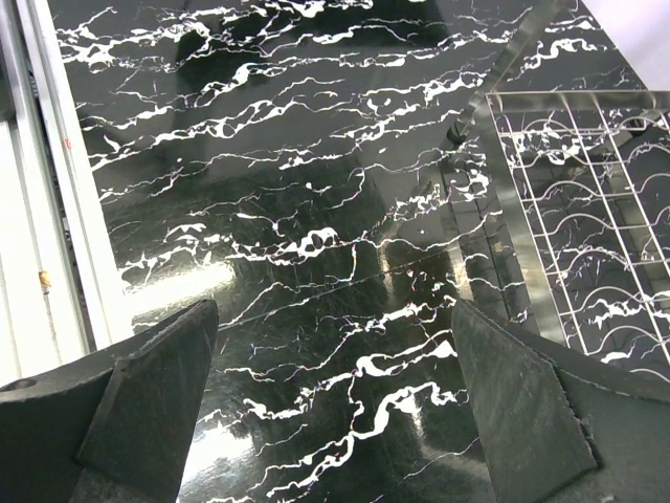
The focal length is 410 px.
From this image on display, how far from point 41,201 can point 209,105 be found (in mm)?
189

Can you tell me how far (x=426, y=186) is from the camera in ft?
1.474

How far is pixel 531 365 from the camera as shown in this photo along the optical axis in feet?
0.292

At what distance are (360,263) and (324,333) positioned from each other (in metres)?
0.078

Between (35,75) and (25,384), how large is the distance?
1.587 ft

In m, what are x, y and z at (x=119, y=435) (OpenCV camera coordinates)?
(-0.045, 0.037, 0.083)

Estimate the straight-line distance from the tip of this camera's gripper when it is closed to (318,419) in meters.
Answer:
0.235

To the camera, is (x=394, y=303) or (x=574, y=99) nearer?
(x=394, y=303)

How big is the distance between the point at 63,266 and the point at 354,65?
0.380 metres

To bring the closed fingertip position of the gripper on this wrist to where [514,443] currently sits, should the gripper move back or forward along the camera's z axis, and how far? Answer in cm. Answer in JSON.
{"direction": "back", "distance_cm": 5.1}

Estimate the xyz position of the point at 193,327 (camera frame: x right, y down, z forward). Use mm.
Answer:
(-44, 22, 124)

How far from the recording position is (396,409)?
36.2cm

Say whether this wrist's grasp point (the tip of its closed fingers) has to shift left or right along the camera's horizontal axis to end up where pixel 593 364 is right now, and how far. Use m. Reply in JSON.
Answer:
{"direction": "right", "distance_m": 0.056}

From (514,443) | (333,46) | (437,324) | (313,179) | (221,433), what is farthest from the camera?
(333,46)

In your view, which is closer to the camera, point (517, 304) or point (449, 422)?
point (449, 422)

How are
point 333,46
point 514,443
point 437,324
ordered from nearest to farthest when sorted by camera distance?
1. point 514,443
2. point 437,324
3. point 333,46

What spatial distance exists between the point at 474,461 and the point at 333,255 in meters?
0.225

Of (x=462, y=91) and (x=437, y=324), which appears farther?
(x=462, y=91)

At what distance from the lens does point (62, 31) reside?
445 millimetres

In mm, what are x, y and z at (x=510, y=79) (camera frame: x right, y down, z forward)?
(222, -229, 527)

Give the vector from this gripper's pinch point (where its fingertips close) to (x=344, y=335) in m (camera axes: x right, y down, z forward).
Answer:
(0.007, 0.054, 0.229)

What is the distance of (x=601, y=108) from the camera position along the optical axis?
46.1 centimetres

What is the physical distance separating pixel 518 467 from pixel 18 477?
9.8cm

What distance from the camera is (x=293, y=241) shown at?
1.319 ft

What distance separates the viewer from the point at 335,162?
1.447 ft

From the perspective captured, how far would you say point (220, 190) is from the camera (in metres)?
0.409

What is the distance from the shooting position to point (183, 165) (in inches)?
16.24
